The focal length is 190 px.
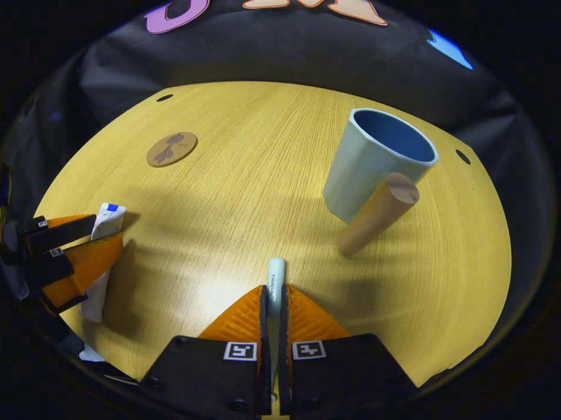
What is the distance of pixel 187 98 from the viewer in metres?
0.37

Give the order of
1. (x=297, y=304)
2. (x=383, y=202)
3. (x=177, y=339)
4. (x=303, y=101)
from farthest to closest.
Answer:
(x=303, y=101)
(x=297, y=304)
(x=383, y=202)
(x=177, y=339)

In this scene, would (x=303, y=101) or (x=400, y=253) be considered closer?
(x=400, y=253)

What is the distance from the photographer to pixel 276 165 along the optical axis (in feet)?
0.76

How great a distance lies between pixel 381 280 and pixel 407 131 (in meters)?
0.16

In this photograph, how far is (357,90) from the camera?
1.312ft

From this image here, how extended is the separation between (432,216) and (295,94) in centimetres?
41.1

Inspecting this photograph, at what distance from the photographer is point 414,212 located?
0.20 meters

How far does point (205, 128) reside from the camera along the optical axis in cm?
27.9

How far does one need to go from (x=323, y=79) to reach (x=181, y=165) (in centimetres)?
47.1

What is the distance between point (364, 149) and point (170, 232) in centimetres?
19.9

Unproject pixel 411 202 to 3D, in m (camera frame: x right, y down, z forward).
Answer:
(0.064, -0.005, 0.076)

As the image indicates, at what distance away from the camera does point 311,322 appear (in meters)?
0.09

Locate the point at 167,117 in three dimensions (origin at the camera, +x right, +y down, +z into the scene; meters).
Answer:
(-0.249, -0.238, 0.313)

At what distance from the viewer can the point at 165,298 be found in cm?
13.6

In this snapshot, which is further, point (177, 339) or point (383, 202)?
point (383, 202)

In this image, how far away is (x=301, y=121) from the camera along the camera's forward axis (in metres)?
0.30

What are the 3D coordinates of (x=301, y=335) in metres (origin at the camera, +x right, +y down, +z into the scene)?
(0.012, 0.073, 0.076)

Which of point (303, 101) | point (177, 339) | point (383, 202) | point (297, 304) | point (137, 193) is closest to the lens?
point (177, 339)

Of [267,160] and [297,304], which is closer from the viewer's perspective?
[297,304]

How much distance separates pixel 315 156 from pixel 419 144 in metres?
0.15

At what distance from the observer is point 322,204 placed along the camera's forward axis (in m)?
0.20

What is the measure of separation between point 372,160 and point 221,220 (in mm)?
152
